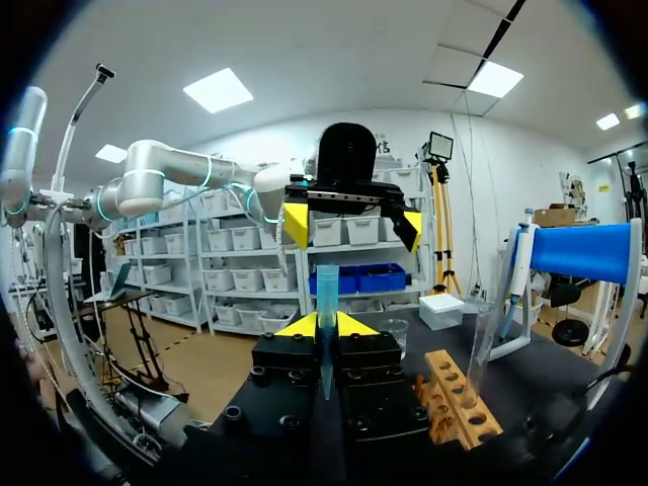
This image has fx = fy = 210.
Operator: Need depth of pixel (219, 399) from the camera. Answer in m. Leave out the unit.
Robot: 1.0
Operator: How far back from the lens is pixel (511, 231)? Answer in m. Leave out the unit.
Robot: 0.3
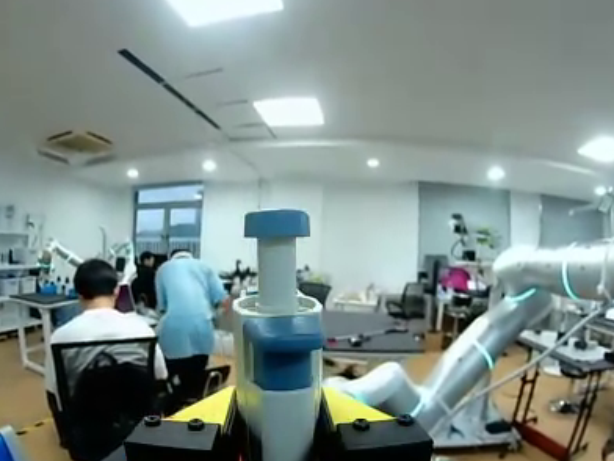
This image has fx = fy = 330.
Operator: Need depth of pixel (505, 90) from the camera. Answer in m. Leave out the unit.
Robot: 2.3
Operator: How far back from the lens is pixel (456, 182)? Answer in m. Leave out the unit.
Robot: 5.1
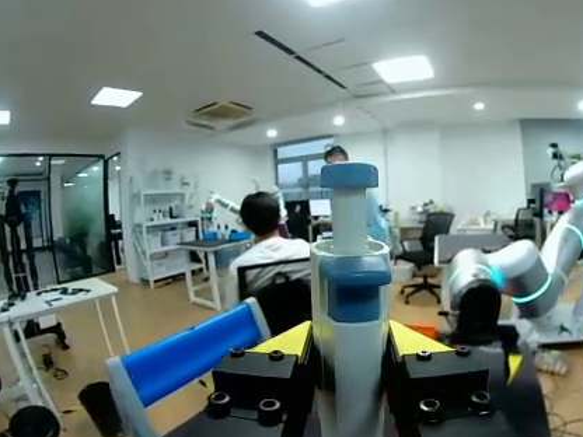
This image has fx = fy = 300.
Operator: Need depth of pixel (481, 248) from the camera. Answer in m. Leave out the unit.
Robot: 1.9
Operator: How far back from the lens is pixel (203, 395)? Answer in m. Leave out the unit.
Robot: 1.6
